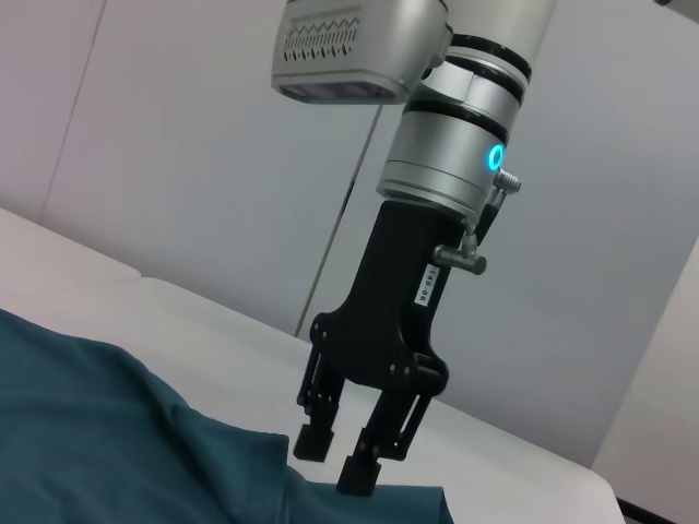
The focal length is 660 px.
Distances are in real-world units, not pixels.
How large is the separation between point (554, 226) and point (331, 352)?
20.15 inches

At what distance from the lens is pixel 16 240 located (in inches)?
31.23

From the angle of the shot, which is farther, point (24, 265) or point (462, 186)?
point (24, 265)

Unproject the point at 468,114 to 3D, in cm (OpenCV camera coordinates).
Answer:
(5.7, -6.9, 30.1)

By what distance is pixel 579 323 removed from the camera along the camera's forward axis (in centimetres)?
76.7

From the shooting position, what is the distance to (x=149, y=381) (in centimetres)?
49.3

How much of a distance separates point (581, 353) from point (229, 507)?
0.509 meters

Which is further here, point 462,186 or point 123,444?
point 123,444

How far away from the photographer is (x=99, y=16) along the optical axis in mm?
875

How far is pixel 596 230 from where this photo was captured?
75.8 cm

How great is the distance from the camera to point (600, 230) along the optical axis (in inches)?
29.79

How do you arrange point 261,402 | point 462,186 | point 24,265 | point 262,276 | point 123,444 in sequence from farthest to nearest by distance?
point 262,276 > point 24,265 > point 261,402 > point 123,444 > point 462,186

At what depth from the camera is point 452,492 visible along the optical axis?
54.9cm

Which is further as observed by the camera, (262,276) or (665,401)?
(665,401)

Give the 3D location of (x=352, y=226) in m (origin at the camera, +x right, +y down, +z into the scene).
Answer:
(0.012, -0.050, 0.826)

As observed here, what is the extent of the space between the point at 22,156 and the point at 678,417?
184.7cm

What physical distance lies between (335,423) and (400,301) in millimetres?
318

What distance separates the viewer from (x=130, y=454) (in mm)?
411

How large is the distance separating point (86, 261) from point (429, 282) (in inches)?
24.26

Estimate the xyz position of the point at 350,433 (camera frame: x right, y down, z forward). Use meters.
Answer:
(0.007, 0.148, 0.591)

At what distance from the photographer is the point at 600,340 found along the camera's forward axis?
30.06 inches

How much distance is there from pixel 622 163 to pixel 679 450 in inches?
60.40

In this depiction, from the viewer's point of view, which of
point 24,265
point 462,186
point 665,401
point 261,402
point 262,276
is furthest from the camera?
point 665,401
